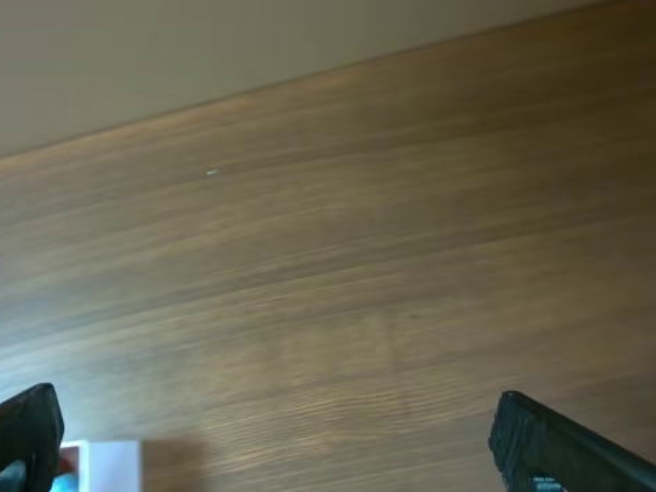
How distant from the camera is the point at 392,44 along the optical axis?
19.83 inches

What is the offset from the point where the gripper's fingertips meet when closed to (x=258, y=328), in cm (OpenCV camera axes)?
(-5.4, 4.0, 30.3)

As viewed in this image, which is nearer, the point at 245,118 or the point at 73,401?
the point at 73,401

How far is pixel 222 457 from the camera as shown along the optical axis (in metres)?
0.355

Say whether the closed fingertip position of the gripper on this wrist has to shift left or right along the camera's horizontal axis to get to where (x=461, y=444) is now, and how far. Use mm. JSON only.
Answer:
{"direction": "right", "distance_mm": 113}

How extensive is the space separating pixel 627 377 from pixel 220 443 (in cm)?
33.5

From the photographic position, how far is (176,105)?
491 mm

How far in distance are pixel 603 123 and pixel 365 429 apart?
1.274ft

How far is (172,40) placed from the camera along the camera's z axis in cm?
41.3

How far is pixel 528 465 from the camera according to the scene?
0.281 ft

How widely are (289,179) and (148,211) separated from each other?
0.494ft

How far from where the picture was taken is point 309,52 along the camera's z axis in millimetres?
478

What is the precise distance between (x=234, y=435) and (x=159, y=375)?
0.086m

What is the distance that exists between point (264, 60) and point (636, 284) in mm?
412

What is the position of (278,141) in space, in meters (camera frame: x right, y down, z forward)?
(-0.055, -0.113, 0.477)

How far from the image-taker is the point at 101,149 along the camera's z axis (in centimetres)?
47.7

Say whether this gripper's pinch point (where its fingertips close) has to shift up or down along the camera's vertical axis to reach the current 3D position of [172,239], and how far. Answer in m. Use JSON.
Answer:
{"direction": "up", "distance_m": 0.041}

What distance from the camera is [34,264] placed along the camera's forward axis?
424 millimetres

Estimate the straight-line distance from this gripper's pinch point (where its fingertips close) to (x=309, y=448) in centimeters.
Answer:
29.4

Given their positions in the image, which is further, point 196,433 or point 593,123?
point 593,123

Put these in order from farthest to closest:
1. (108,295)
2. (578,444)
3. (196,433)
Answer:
(108,295)
(196,433)
(578,444)

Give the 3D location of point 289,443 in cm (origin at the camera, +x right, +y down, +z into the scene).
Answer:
(-3.3, 16.1, 36.0)

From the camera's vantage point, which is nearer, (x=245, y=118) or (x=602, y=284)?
(x=602, y=284)

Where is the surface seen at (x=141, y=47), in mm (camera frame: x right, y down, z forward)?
(-180, -192, 408)

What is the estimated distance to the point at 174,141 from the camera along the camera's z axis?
1.573 ft

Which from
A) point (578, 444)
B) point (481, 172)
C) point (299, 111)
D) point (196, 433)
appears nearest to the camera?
point (578, 444)

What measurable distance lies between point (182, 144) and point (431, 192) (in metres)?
0.271
